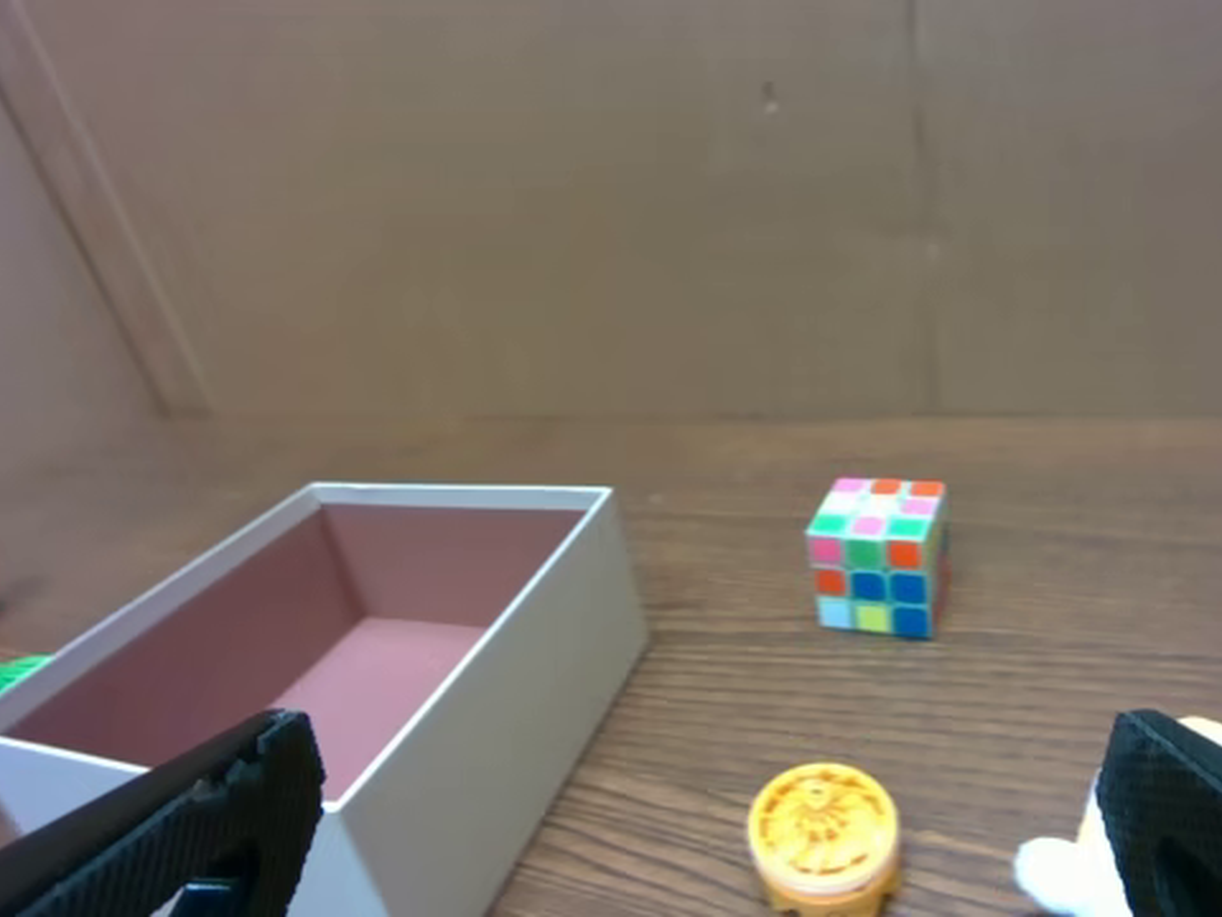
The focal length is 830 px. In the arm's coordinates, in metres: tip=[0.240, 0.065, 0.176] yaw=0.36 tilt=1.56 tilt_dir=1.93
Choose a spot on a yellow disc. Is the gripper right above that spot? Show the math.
Yellow disc: at (823, 818)
Where the gripper would land: below the picture
Gap right in the picture ≈ 0.015 m
Gap up in the picture ≈ 0.132 m
Picture right, in the arm's axes = (cos(yaw), sin(yaw)) = (cos(0.36), sin(0.36)) = (0.936, 0.352)
Picture up, in the arm's axes = (-sin(yaw), cos(yaw)) = (-0.352, 0.936)
Move = gap right × picture right + gap up × picture up = 0.015 × (0.936, 0.352) + 0.132 × (-0.352, 0.936) = (-0.032, 0.129) m
New position = tip + move = (0.240, 0.065) + (-0.032, 0.129) = (0.208, 0.194) m
Distance to move = √((-0.032)² + 0.129²) = 0.133 m
Lined up (within 0.02 m)? 0.133 ≥ 0.02, so no
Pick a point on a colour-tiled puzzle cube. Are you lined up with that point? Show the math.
Colour-tiled puzzle cube: at (879, 564)
Where the gripper would land: below the picture
Gap right in the picture ≈ 0.058 m
Gap up in the picture ≈ 0.255 m
Picture right, in the arm's axes = (cos(yaw), sin(yaw)) = (cos(0.36), sin(0.36)) = (0.936, 0.352)
Picture up, in the arm's axes = (-sin(yaw), cos(yaw)) = (-0.352, 0.936)
Move = gap right × picture right + gap up × picture up = 0.058 × (0.936, 0.352) + 0.255 × (-0.352, 0.936) = (-0.035, 0.259) m
New position = tip + move = (0.240, 0.065) + (-0.035, 0.259) = (0.205, 0.324) m
Distance to move = √((-0.035)² + 0.259²) = 0.261 m
Lined up (within 0.02 m)? 0.261 ≥ 0.02, so no
